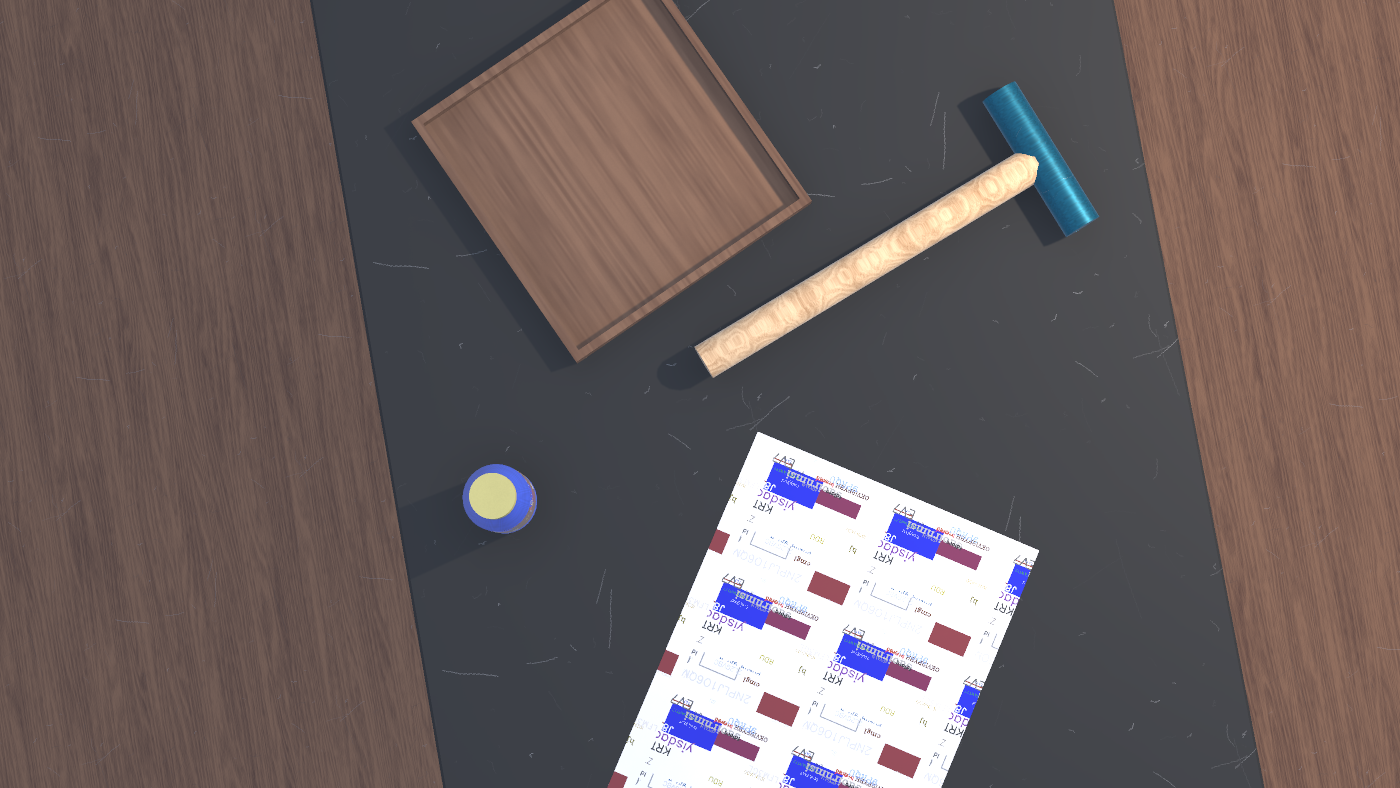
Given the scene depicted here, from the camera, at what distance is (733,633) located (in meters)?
1.825

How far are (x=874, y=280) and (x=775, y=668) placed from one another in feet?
0.902

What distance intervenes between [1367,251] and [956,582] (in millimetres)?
856

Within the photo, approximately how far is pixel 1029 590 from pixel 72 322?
1.079 meters

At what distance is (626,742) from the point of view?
5.970 ft

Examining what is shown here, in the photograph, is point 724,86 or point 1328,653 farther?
point 1328,653

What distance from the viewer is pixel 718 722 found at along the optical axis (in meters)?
1.820

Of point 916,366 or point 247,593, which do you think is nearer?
point 916,366

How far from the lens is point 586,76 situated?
185.0 cm

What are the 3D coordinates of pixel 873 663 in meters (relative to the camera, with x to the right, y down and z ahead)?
(0.119, 0.185, 1.823)

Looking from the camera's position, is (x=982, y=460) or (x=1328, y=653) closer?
(x=982, y=460)

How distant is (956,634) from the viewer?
1824mm

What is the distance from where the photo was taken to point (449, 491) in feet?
6.012

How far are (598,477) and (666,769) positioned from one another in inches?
8.08

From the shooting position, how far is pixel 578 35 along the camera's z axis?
6.077 ft

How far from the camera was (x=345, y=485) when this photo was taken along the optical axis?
249.1cm

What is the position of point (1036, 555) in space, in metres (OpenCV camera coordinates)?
(0.231, 0.111, 1.828)
